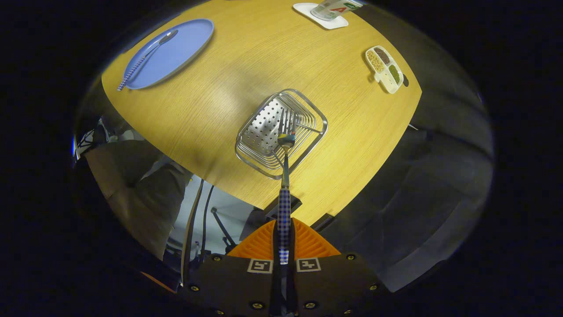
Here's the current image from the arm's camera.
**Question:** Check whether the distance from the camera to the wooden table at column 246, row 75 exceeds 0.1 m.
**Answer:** yep

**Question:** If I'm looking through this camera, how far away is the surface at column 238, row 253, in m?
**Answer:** around 0.075 m

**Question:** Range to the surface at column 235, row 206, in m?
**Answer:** around 0.980 m

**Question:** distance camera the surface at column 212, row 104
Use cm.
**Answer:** around 19.3 cm

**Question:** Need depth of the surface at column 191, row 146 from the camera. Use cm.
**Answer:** around 20.9 cm

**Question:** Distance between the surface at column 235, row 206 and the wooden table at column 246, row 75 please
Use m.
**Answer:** around 0.994 m

